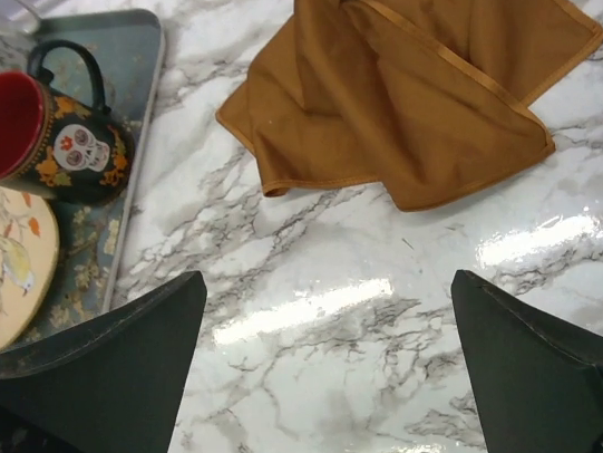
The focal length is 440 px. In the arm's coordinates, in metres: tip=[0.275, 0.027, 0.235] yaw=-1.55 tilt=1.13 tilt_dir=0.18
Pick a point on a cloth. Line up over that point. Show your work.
Cloth: at (406, 66)
Where the gripper would land: (429, 307)
Gap right in the image ~ -0.002 m
Gap up in the image ~ 0.196 m
Image right, in the arm's axes = (cos(yaw), sin(yaw)) = (cos(-1.55), sin(-1.55)) = (0.021, -1.000)
Image up, in the arm's axes = (-sin(yaw), cos(yaw)) = (1.000, 0.021)
Move = gap right * image right + gap up * image up = -0.002 * (0.021, -1.000) + 0.196 * (1.000, 0.021) = (0.196, 0.006) m
Goal = tip + move = (0.275, 0.027) + (0.196, 0.006) = (0.471, 0.033) m
Distance to move = sqrt(0.196**2 + 0.006**2) = 0.196 m
Already lined up (within 0.02 m)? 0.196 >= 0.02, so no
